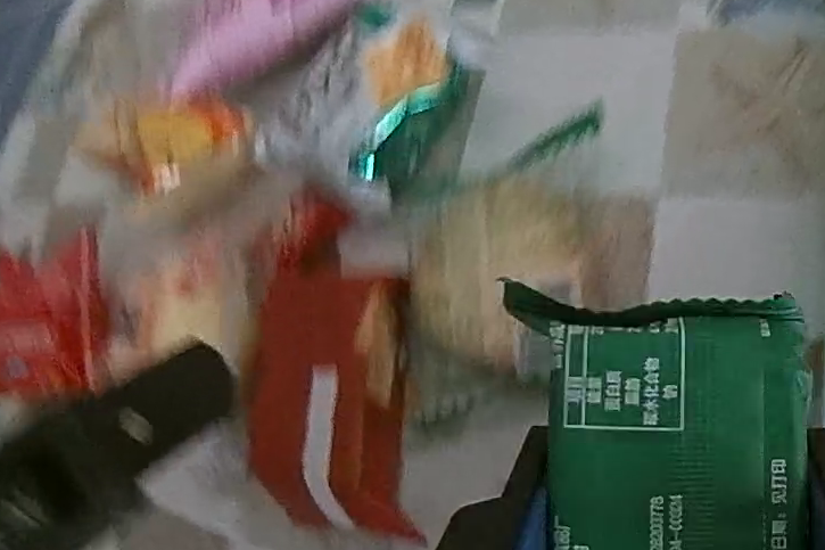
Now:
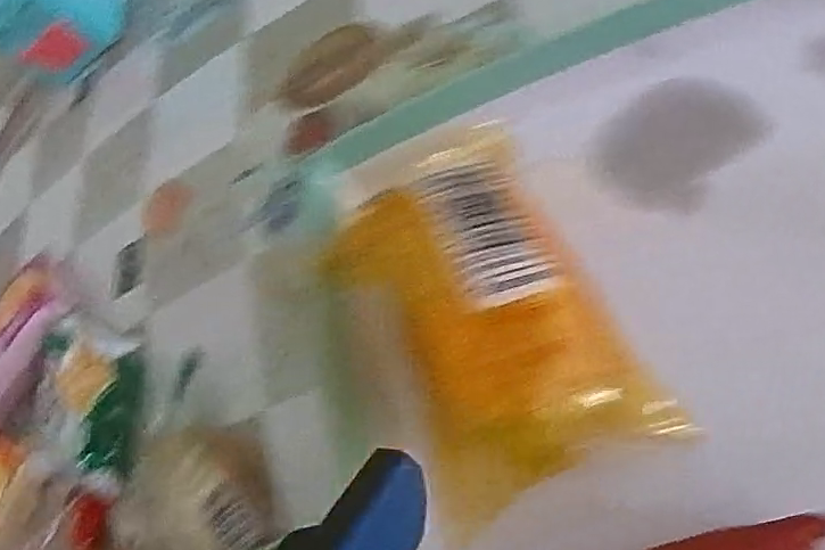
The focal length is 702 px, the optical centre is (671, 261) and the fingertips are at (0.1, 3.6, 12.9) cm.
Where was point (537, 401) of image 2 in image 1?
out of view
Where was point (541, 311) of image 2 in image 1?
out of view
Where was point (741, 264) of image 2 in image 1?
out of view
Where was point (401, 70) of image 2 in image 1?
out of view
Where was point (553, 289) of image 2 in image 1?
out of view
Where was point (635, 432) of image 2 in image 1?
out of view
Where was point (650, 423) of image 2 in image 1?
out of view
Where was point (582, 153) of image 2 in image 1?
out of view
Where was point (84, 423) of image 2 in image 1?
[383, 117]
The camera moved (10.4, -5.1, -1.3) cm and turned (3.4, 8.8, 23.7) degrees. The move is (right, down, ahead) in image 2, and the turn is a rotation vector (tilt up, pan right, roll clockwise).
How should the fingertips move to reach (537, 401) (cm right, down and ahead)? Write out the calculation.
Same point in image 1: out of view, so can't triangulate
Estimated depth ≈ 15.2 cm
Right of the camera = (x - centre x) × depth / focal length = (537 - 671) × 15.2 / 702 = -2.9 cm
Down from the camera = (y - centre y) × depth / focal length = (401 - 261) × 15.2 / 702 = 3.0 cm
From the fingertips = (right, down, depth) - fingertips = (-2.9, 3.0, 15.2) - (0.1, 3.6, 12.9) = (-3.0, -0.6, 2.3) cm
Between the fingers? no
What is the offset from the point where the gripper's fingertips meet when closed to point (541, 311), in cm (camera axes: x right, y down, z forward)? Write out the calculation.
Same point in image 1: out of view, so can't triangulate
Estimated depth ≈ 16.3 cm
Right of the camera = (x - centre x) × depth / focal length = (541 - 671) × 16.3 / 702 = -3.0 cm
Down from the camera = (y - centre y) × depth / focal length = (311 - 261) × 16.3 / 702 = 1.2 cm
From the fingertips = (right, down, depth) - fingertips = (-3.0, 1.2, 16.3) - (0.1, 3.6, 12.9) = (-3.1, -2.4, 3.4) cm
Between the fingers? no
